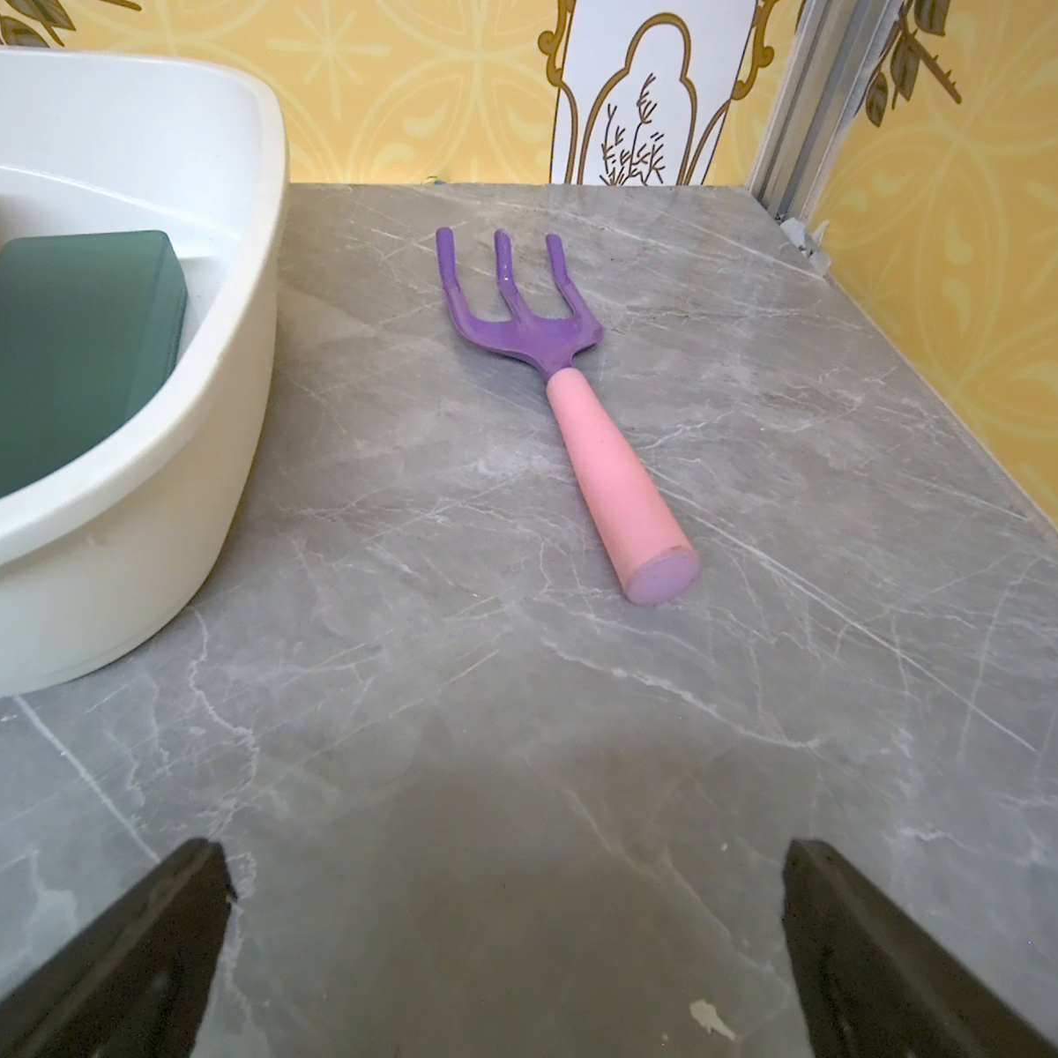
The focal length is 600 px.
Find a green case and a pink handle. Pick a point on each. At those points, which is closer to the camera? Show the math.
Green case: at (56, 354), depth ~ 21.9 cm
Pink handle: at (650, 553), depth ~ 19.1 cm
Depths: 19.1 < 21.9
Answer: pink handle
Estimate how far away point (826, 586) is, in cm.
21.7
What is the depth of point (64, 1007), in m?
0.066
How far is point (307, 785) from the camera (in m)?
0.163
